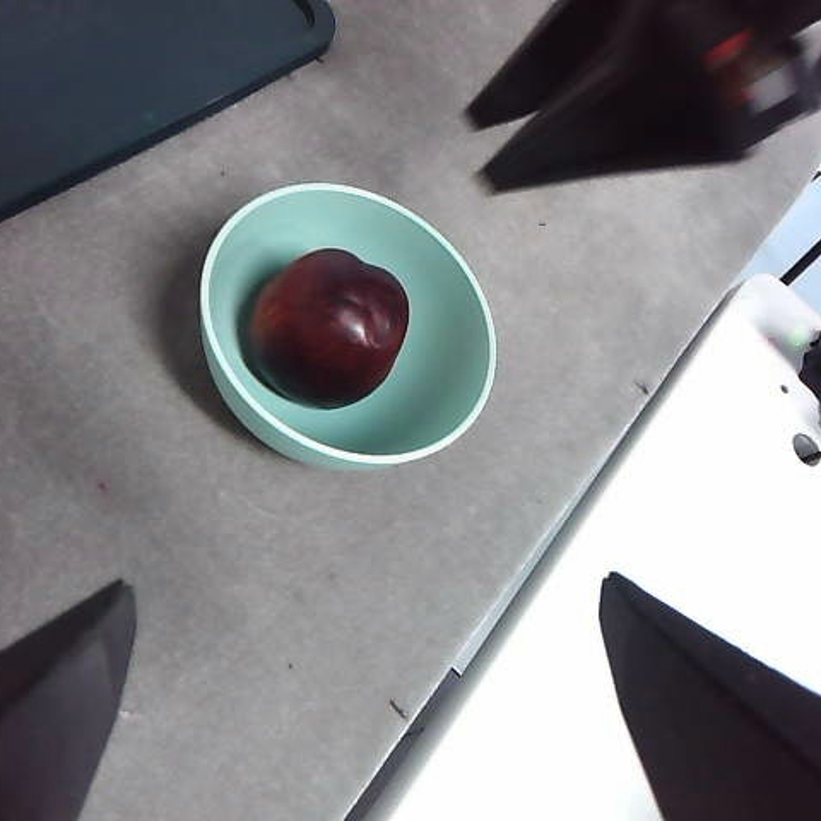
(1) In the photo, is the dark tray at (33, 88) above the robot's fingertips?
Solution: Yes.
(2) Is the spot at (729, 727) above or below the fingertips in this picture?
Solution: Below.
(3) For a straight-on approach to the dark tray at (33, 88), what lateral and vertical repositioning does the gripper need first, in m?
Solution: 0.147 meters left; 0.084 meters up.
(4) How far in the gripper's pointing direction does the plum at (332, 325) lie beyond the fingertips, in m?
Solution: 0.176 meters.
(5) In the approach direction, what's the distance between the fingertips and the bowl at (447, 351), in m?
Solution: 0.218 meters.
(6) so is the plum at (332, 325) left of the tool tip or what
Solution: Yes.
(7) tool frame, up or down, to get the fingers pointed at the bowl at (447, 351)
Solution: Down.
